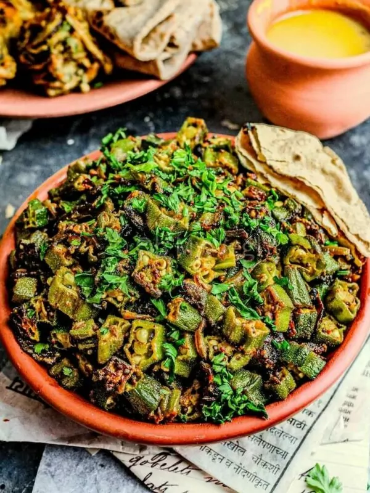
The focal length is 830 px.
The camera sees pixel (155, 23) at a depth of 61.9 cm.
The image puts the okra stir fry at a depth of 44.2 cm.
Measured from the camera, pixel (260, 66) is 61.3 cm away.
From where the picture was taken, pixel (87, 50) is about 62.8 cm away.
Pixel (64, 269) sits 45.5 cm from the camera.
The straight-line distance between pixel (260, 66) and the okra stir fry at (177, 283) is 23.6 cm.
